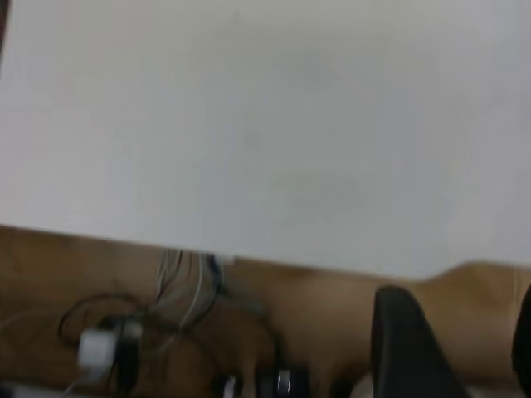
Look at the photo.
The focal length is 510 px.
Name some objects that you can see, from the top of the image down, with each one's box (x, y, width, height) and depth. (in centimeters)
- white cable: [157, 250, 11, 48]; 107.8 cm
- black cable: [57, 293, 87, 55]; 108.1 cm

